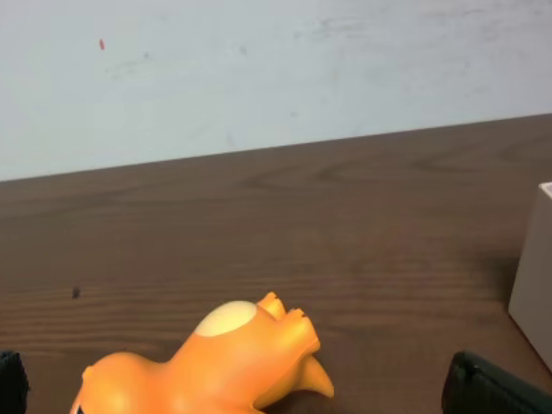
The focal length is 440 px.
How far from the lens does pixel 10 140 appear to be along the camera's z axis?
0.580 meters

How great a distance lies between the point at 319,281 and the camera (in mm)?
367

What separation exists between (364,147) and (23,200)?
44.8 centimetres

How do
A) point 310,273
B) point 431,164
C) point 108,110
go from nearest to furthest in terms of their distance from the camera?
point 310,273
point 431,164
point 108,110

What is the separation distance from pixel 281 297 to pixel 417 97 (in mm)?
349

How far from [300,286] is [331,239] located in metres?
0.072

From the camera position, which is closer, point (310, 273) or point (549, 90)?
point (310, 273)

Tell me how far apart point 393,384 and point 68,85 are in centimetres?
50.8

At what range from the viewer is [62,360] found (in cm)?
31.2

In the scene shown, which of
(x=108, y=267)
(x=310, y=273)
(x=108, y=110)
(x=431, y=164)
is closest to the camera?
(x=310, y=273)

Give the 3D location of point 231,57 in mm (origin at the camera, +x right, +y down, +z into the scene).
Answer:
(-56, -181, 539)

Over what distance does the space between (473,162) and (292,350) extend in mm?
370

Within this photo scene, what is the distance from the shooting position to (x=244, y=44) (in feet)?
1.743

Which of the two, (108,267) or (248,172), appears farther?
(248,172)

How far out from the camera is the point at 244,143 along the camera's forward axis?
23.52 inches

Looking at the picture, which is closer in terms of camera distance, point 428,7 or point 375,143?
point 428,7

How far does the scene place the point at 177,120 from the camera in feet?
1.891

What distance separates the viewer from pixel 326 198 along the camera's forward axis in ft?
1.568

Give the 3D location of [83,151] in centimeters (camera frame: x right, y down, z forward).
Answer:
(-26.8, -7.7, 59.4)

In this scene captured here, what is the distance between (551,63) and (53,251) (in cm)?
61.2

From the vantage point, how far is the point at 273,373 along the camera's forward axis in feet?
0.747

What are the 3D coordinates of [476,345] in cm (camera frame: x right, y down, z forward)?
(13.0, 9.1, 30.1)

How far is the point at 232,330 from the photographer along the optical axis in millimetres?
230
